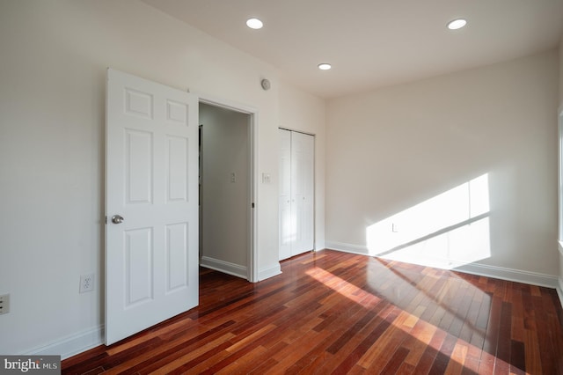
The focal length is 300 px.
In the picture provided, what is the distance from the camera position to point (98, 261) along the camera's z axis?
217 cm

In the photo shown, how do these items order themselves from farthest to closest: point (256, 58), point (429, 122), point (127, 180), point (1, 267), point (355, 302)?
point (429, 122) > point (256, 58) > point (355, 302) > point (127, 180) > point (1, 267)

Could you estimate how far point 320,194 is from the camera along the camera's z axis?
16.7 ft

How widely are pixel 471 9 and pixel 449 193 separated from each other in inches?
88.1

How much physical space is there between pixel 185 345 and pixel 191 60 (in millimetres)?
2434

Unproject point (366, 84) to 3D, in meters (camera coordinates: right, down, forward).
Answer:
(1.25, -1.53, 4.38)

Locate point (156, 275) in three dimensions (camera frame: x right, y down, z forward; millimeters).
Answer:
(-1030, 719, 2434)

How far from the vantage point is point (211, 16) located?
103 inches

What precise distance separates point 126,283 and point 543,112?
4547 millimetres

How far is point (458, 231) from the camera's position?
153 inches

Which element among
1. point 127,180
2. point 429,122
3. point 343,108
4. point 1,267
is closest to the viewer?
point 1,267

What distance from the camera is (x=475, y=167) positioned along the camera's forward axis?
12.3 ft

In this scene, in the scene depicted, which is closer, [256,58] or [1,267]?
[1,267]

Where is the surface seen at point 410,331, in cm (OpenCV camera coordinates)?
(102, 114, 234)

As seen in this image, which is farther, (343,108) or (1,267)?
(343,108)

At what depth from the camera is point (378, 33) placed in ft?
9.56

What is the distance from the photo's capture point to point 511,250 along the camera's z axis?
11.6 ft

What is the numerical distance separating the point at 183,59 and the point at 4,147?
154 cm

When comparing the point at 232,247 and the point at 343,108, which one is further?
the point at 343,108

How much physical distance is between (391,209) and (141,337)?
3.61 m

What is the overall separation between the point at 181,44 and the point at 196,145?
931 mm

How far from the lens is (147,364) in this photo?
6.22 feet

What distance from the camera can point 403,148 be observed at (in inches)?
171
